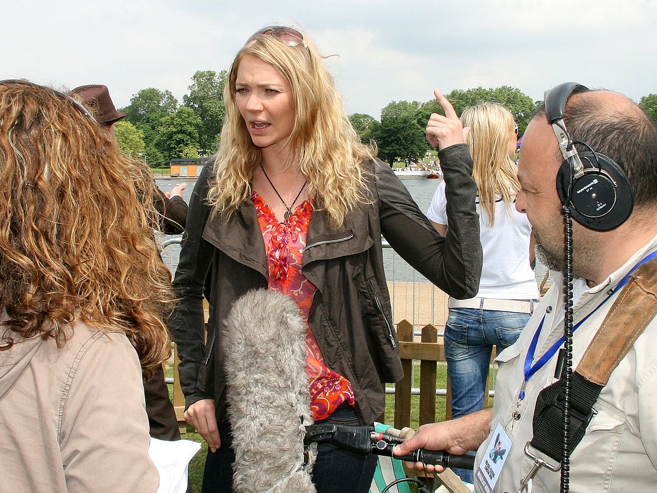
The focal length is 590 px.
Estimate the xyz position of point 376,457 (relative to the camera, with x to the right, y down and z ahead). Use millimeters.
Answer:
(190, 842, 2344)

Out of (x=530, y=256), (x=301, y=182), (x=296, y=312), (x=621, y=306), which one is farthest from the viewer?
(x=530, y=256)

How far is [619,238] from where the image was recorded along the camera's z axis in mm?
1621

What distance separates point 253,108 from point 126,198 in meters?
1.05

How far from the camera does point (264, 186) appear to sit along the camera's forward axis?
255 cm

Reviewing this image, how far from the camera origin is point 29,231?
4.02 feet

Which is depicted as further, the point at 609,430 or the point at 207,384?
the point at 207,384

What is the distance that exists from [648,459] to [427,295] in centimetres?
796

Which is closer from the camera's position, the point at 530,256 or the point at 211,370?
the point at 211,370

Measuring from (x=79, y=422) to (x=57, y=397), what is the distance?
0.22 ft

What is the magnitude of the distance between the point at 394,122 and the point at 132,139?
24481 mm

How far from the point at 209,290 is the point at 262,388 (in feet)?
2.39

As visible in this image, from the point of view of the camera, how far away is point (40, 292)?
1.24 m

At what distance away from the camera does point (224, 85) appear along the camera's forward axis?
2657 millimetres

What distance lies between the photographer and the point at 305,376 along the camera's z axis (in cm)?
206

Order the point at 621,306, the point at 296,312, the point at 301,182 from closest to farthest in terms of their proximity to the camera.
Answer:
the point at 621,306 < the point at 296,312 < the point at 301,182

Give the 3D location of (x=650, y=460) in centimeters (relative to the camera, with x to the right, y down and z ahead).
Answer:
(74, 50, 136)

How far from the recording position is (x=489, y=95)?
118 feet

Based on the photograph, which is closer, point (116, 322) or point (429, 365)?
point (116, 322)

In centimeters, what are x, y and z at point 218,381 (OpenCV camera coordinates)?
(-44, 54, 234)

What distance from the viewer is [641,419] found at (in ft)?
4.33

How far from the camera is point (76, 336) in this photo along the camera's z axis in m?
1.24

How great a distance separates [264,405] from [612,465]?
108 cm
